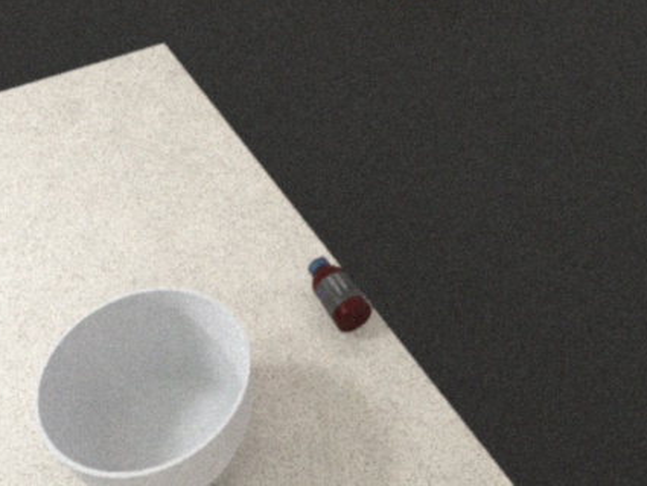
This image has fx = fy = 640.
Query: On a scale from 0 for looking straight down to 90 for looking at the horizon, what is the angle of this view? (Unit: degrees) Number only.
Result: 43
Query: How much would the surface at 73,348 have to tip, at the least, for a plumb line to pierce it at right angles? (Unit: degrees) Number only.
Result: 86
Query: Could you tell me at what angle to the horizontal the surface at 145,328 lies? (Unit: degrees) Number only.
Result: 80
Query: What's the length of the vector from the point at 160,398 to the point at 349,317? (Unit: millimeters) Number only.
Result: 242
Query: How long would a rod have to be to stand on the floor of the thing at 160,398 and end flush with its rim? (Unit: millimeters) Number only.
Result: 129
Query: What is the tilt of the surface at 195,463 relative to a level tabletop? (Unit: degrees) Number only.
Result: 87
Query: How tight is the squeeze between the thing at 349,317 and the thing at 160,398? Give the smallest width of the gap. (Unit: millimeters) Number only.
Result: 135
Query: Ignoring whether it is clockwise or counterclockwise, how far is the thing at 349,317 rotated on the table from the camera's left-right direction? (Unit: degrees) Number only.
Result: 62
